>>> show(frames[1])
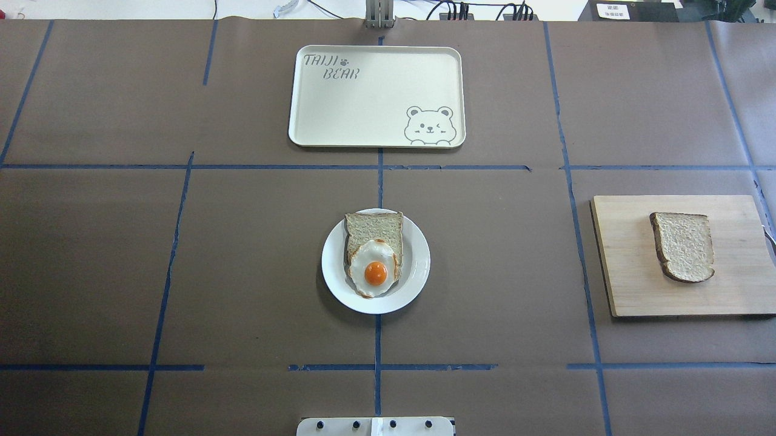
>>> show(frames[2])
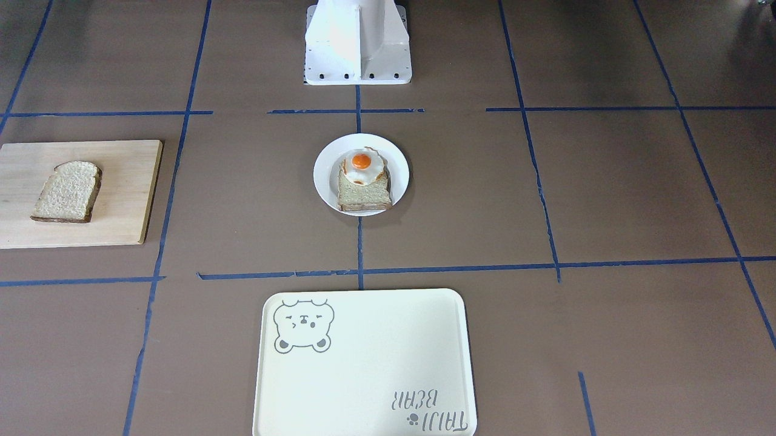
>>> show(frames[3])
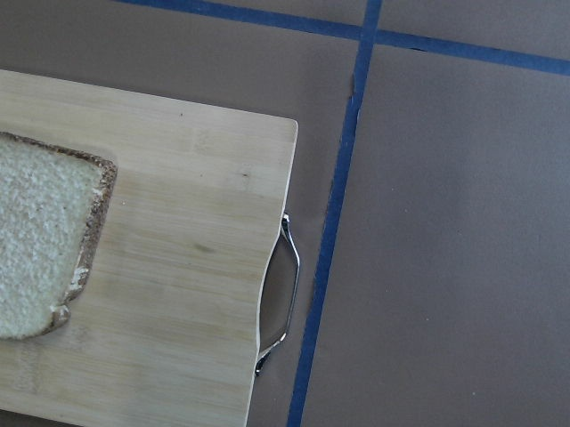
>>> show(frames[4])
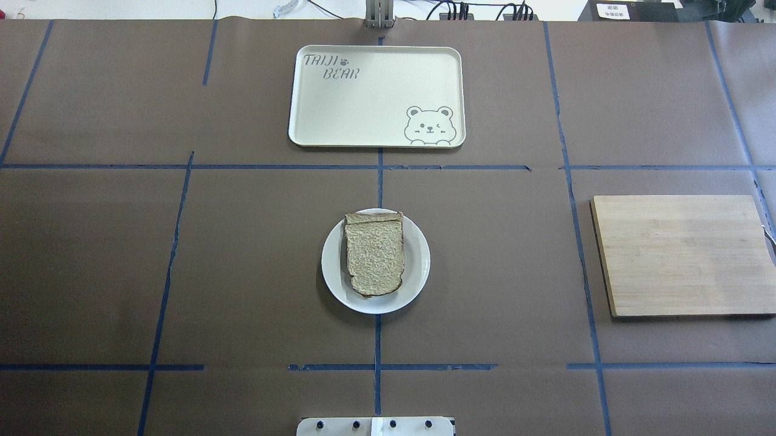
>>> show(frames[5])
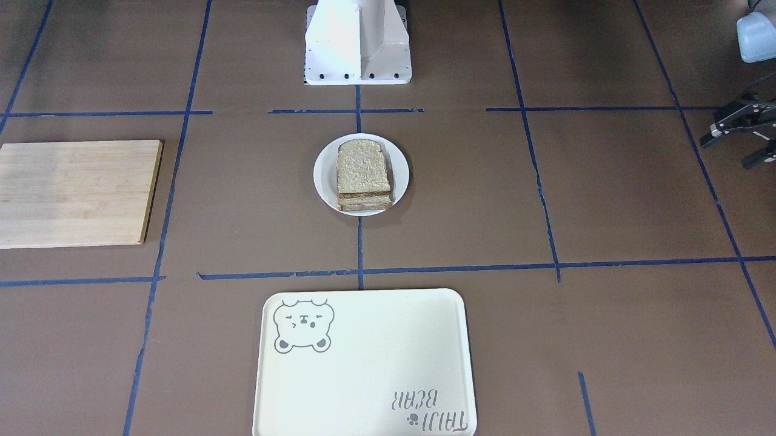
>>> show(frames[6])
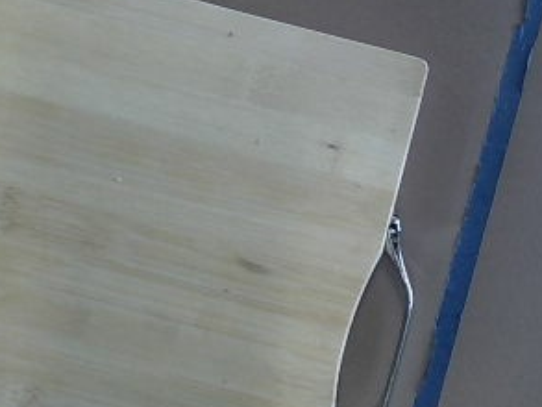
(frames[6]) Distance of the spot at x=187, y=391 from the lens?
363 mm
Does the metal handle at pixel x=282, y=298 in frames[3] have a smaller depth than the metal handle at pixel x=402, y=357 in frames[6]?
yes
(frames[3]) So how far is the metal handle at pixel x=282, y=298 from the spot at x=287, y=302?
4 mm
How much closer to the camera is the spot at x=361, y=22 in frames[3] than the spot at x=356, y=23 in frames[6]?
64 mm
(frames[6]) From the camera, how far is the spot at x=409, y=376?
361 mm
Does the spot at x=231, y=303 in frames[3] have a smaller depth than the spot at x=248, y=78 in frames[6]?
yes
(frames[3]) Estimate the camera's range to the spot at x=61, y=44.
306 mm
